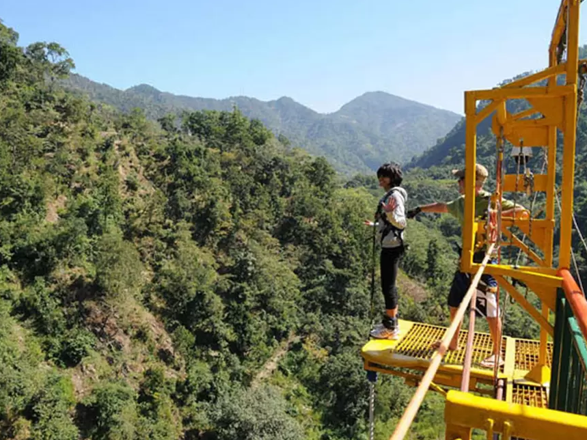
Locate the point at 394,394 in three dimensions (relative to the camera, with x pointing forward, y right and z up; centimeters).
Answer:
(2084, 472, -817)

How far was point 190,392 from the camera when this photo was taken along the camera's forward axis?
62.0 ft

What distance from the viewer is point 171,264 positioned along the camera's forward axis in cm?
2285

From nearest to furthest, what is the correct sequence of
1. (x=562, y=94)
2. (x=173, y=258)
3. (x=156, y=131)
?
(x=562, y=94) < (x=173, y=258) < (x=156, y=131)

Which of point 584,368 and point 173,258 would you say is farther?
point 173,258

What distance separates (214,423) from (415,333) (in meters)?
15.9

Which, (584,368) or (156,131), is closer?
(584,368)

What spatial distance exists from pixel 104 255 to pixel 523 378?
753 inches

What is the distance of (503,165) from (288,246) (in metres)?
26.2

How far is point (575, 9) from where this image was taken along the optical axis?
2.55m

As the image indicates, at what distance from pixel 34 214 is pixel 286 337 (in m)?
13.9

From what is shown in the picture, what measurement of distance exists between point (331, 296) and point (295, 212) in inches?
266

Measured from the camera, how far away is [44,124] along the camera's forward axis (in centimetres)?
2356

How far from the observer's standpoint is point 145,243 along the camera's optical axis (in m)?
23.2

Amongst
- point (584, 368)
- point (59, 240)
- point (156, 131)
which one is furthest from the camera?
point (156, 131)

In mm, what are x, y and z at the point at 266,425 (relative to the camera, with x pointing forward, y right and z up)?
(17003, -1060, -7936)

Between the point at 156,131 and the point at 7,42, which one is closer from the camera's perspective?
the point at 7,42

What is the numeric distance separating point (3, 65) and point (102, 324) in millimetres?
16958

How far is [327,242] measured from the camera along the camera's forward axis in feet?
95.6

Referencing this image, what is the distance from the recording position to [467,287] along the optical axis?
3329mm

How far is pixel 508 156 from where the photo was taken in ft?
13.3

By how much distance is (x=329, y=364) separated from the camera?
70.3 feet

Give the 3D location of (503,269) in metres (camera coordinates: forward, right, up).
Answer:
(2.76, 1.29, -0.30)
